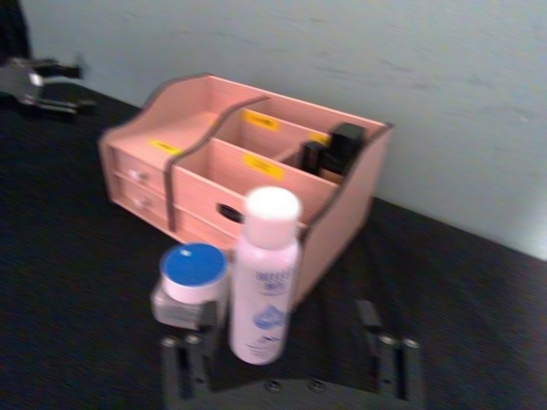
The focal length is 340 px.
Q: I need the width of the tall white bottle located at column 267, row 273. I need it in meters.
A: 0.043 metres
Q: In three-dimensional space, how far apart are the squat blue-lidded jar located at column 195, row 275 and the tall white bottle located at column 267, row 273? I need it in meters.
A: 0.083 metres
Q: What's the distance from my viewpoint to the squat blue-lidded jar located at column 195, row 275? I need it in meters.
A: 0.270 metres
